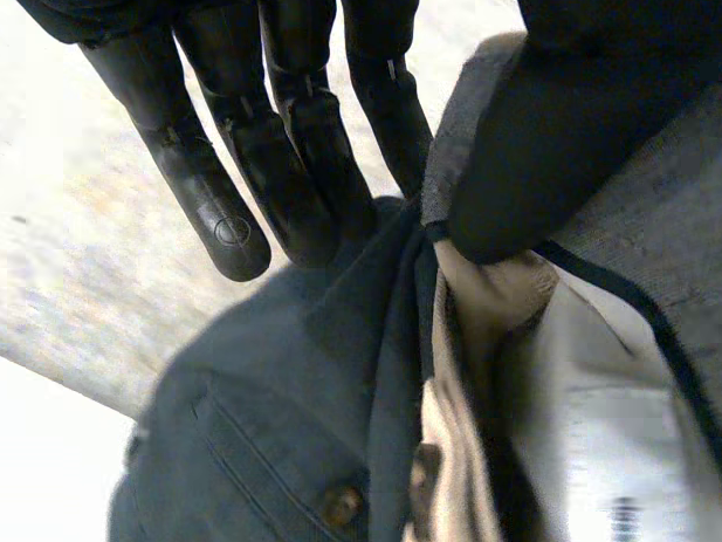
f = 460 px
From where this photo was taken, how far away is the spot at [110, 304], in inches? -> 17.7 inches or so.
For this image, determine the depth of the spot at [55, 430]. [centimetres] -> The spot at [55, 430] sits about 41.7 centimetres away.
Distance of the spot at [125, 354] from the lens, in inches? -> Its depth is about 17.7 inches.
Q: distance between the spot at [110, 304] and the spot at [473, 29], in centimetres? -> About 46.5 centimetres.
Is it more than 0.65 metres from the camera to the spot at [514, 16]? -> no
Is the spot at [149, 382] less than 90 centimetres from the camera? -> yes
